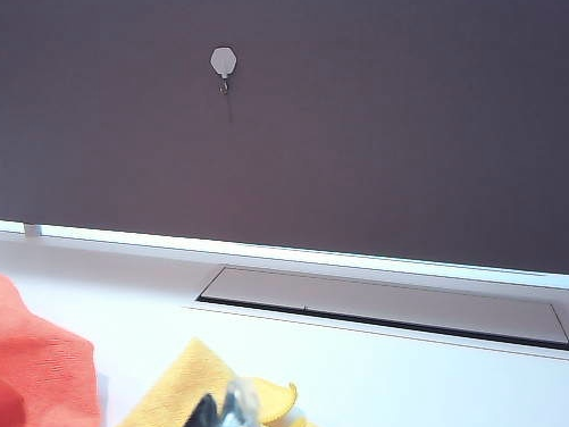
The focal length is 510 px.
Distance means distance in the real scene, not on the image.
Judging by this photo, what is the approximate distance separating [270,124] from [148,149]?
6.65 inches

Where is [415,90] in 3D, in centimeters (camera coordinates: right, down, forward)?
(14.1, -13.4, 56.2)

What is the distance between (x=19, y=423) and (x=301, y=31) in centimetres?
45.4

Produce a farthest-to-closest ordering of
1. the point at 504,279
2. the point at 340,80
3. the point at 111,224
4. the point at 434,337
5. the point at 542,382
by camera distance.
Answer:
the point at 111,224 > the point at 504,279 > the point at 340,80 > the point at 434,337 > the point at 542,382

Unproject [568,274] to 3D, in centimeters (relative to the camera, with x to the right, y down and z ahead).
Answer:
(31.5, 6.7, 58.8)

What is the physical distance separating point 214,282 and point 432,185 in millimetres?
276

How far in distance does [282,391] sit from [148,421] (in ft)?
0.342

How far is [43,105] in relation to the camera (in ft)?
2.223

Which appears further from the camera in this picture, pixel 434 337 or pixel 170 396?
pixel 434 337

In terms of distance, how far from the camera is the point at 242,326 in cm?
51.7

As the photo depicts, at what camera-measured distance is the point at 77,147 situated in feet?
2.247

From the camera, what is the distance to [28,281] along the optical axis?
2.013 feet

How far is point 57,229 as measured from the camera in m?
0.768

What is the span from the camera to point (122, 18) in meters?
0.615

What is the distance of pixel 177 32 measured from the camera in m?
0.604

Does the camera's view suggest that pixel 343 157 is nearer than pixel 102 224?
Yes

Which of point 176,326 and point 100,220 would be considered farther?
point 100,220

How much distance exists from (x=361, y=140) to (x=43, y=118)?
42.3 centimetres

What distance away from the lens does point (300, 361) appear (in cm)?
46.2

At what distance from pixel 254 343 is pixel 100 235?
0.370 m

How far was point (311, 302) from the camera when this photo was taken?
563mm

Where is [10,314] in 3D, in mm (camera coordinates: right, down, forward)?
(-218, 80, 410)

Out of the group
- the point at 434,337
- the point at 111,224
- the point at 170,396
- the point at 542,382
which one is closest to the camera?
the point at 170,396
